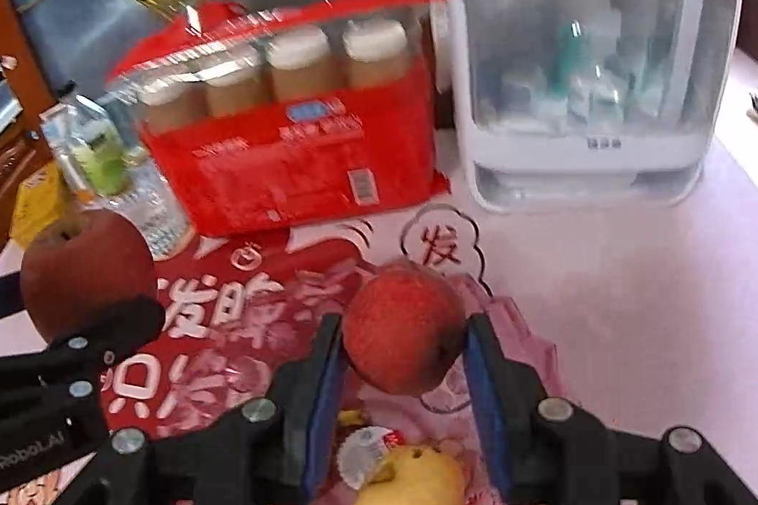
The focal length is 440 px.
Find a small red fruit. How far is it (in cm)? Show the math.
Position in the image: (404, 321)
Edges: (368, 382), (440, 276)
Size in pixels = √((440 - 368)² + (382 - 276)²) = 128 px
Real size ≈ 3.2 cm
Depth = focal length × real size / size in pixels = 440 × 3.2 / 128 = 11.0 cm
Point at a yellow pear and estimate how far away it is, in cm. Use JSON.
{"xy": [409, 504], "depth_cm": 21.0}
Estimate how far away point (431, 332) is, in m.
0.10
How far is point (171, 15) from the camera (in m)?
0.49
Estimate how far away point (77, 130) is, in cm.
48.5
